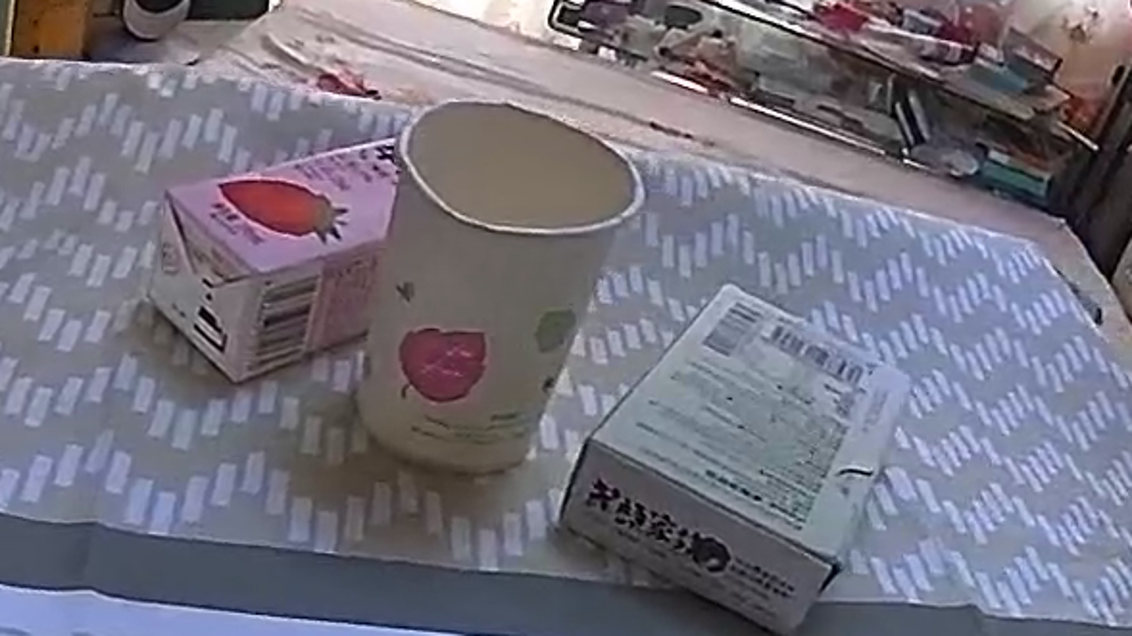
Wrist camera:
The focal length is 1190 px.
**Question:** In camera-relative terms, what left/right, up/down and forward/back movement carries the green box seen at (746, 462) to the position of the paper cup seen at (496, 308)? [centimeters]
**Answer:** left: 6.3, up: 3.6, back: 3.5

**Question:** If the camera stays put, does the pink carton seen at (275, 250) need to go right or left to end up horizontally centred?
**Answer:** right

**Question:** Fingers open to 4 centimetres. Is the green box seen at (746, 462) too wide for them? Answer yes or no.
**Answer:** Yes

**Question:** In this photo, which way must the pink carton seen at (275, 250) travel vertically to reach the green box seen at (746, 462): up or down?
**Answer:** down

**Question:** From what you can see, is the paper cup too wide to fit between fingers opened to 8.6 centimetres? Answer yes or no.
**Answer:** No

